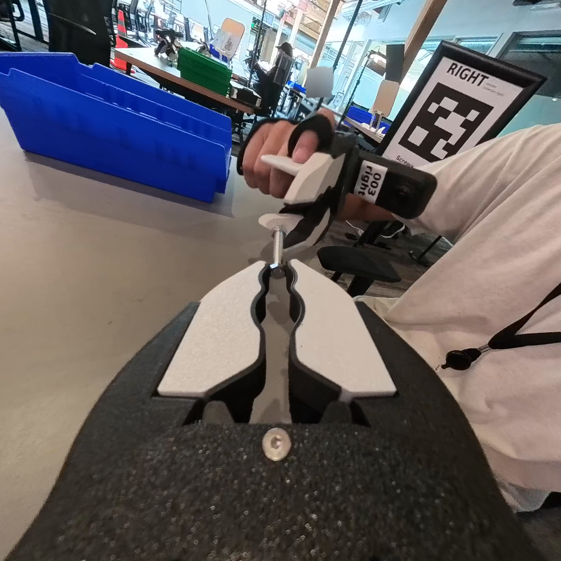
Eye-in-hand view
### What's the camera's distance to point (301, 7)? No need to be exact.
490 centimeters

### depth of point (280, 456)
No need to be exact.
5 centimeters

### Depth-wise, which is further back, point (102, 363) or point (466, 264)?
Point (466, 264)

